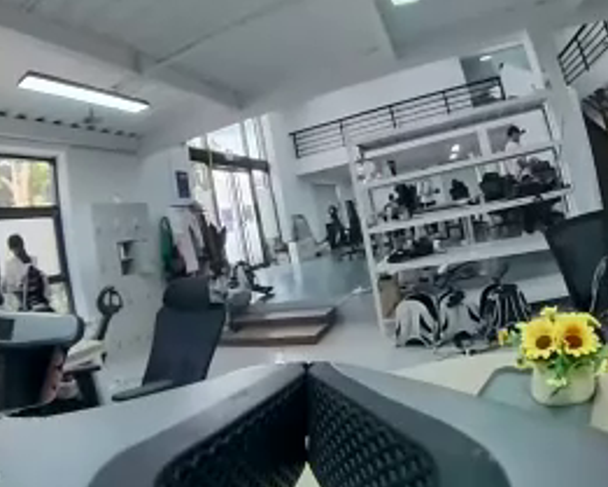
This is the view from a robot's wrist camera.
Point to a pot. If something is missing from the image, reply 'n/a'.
(562, 390)
